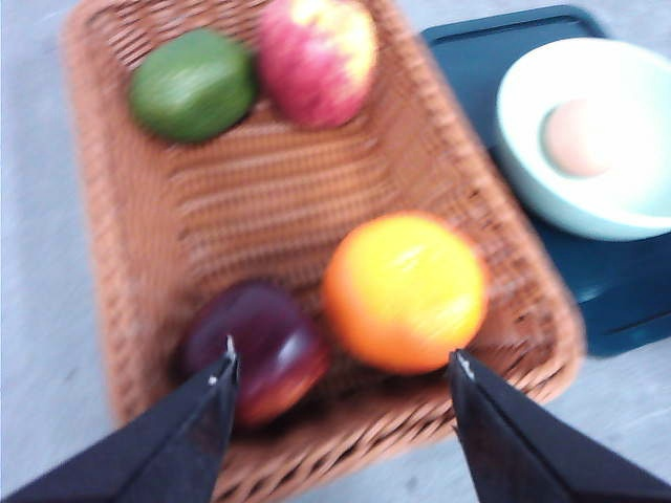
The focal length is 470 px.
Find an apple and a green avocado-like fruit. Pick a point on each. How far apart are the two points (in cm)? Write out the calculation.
Apple: pixel (318, 44), depth ≈ 25.9 cm
Green avocado-like fruit: pixel (194, 86), depth ≈ 26.5 cm
Offset across the image ≈ 7.2 cm
Depth offset = 26.5 - 25.9 = 0.6 cm
Distance = sqrt(offset across the image^2 + depth offset^2) = sqrt(7.2^2 + 0.6^2) = 7.2 cm
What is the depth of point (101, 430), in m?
0.239
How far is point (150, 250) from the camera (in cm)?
23.9
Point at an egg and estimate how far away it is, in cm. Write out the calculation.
Position in the image: (594, 136)
Edge pixels: (591, 97), (604, 171)
Span in pixels = sqrt((604 - 591)^2 + (171 - 97)^2) = 75 px
Real span ≈ 5.4 cm
Distance from the camera = focal length * real span / span in pixels = 470 * 5.4 / 75 = 33.8 cm
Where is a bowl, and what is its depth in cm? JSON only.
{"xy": [592, 65], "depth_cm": 32.4}
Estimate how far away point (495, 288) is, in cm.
23.9
